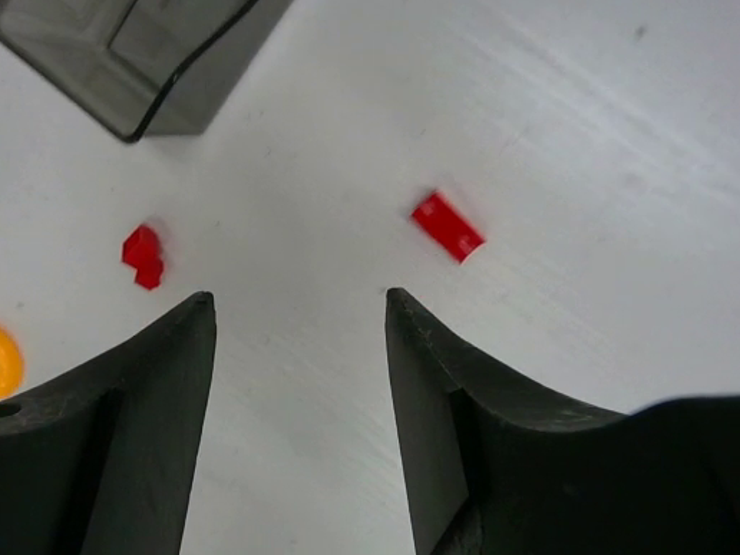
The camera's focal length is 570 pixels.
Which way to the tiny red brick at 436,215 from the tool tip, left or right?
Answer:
right
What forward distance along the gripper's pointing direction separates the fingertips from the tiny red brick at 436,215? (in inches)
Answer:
3
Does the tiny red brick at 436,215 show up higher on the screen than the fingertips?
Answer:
yes
